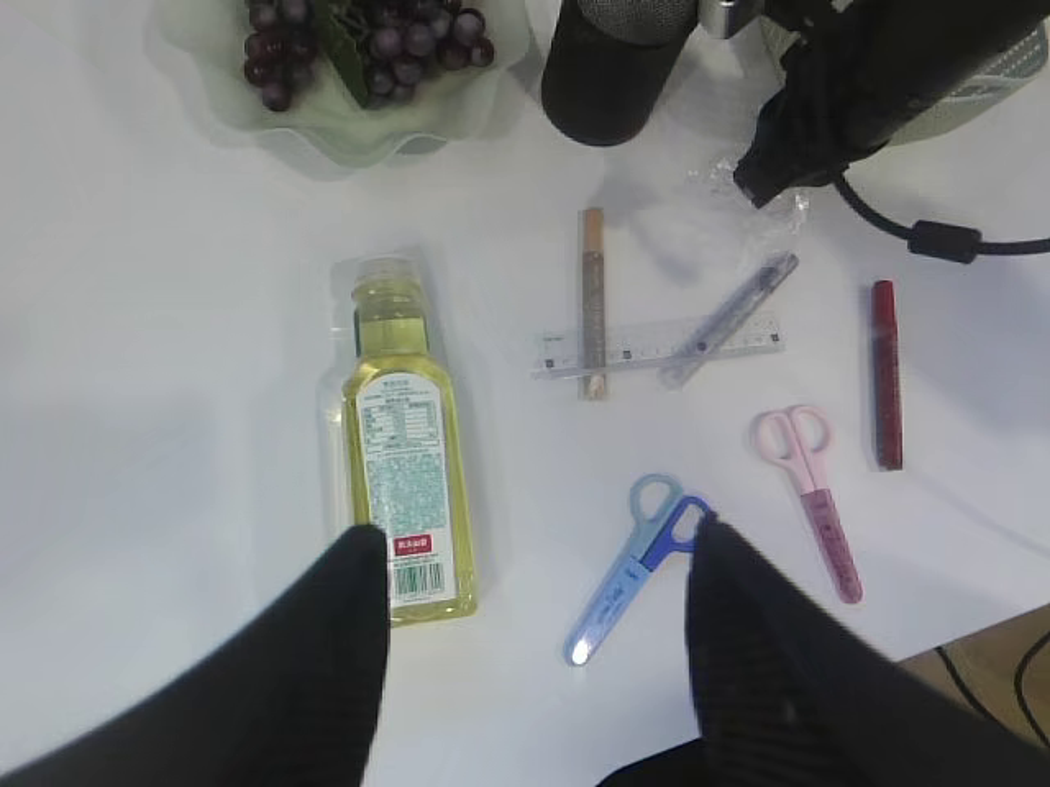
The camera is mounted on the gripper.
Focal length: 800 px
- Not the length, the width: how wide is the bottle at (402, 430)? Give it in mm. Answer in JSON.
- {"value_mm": 56}
